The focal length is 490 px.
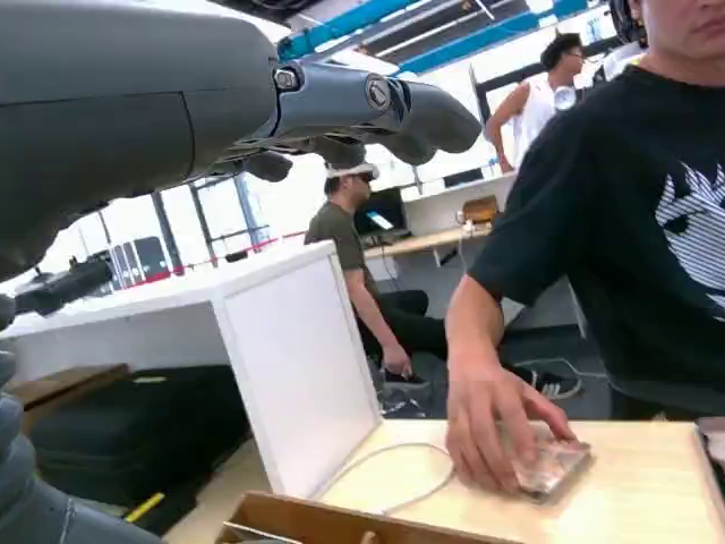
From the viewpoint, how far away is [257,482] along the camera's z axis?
1.860 ft

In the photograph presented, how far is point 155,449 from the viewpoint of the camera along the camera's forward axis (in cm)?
55.8

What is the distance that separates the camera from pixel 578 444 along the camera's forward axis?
1.565ft

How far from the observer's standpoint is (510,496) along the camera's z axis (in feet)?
1.425
